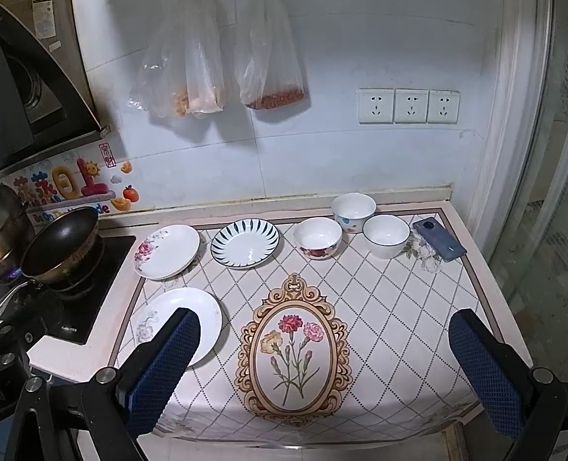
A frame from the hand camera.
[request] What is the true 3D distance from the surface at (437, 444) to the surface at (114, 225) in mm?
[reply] Straight line: 1520 millimeters.
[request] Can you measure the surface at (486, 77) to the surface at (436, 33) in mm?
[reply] I get 180 millimeters.
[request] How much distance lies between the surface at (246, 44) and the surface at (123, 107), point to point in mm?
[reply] About 397 millimeters, straight-line.
